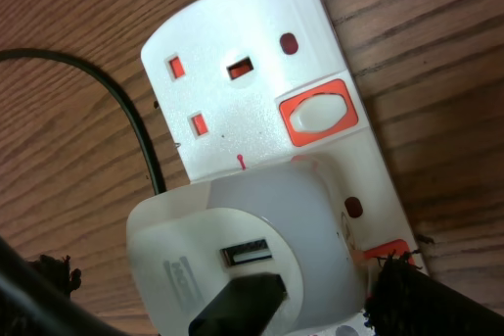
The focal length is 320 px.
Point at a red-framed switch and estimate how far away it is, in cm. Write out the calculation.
Location: (316, 116)
Endpoints: (286, 126), (350, 100)
Size in pixels = sqrt((350 - 286)^2 + (126 - 100)^2) = 69 px
True size: about 2.1 cm
Distance from the camera = focal length * true size / size in pixels = 320 * 2.1 / 69 = 9.7 cm
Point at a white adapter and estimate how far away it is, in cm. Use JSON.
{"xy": [238, 229], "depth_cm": 7.7}
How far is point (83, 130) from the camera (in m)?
0.173
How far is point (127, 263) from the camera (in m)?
0.179
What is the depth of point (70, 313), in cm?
4.8
